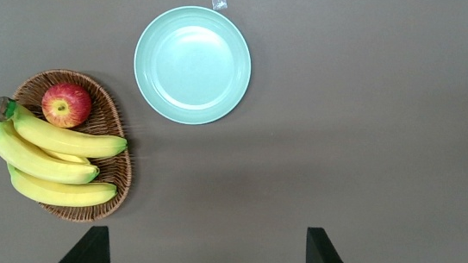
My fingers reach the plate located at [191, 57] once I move 2.2 in to the left, 4.5 in up and 16.8 in forward.
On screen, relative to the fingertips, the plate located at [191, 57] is higher.
